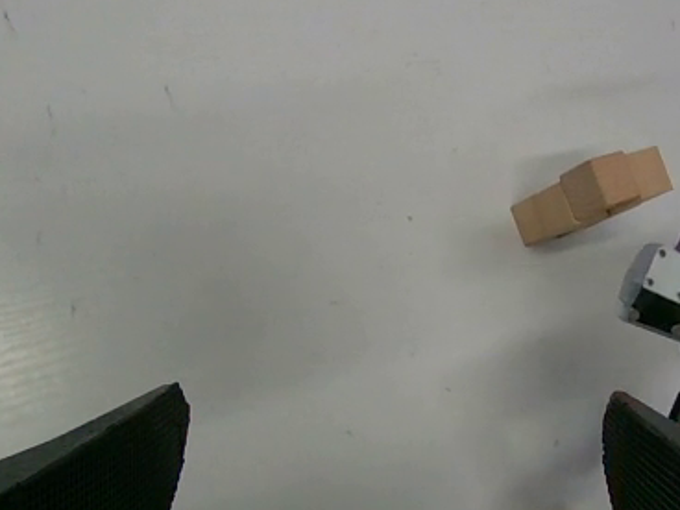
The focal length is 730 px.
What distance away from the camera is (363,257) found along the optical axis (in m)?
0.451

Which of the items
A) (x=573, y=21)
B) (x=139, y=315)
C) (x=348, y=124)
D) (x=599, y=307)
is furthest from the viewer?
(x=573, y=21)

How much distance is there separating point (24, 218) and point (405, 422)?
0.776 ft

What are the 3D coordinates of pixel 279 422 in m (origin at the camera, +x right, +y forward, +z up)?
(-0.033, 0.407, -0.094)

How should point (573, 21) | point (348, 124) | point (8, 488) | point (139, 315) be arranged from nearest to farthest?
point (8, 488)
point (139, 315)
point (348, 124)
point (573, 21)

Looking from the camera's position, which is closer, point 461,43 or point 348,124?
point 348,124

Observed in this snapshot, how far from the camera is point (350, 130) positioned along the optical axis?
1.546 ft

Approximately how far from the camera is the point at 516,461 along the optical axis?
0.452 meters

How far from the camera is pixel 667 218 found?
55.3 centimetres

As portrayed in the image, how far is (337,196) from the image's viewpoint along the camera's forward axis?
1.496 ft

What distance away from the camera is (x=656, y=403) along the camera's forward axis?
505 millimetres

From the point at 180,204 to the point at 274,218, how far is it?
54 millimetres

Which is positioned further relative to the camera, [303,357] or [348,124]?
[348,124]

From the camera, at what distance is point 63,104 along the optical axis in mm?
412

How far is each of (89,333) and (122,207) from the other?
0.232 feet

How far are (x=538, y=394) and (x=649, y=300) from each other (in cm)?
19.1

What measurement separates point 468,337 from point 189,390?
7.04 inches

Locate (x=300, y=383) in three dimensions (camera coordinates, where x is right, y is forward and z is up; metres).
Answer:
(-0.022, 0.416, -0.074)

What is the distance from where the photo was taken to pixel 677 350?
0.524 metres

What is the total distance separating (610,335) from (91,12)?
0.392 meters

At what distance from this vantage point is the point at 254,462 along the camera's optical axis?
0.396 metres

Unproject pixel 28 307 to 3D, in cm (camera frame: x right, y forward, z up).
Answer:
(-15.5, 37.9, -2.7)
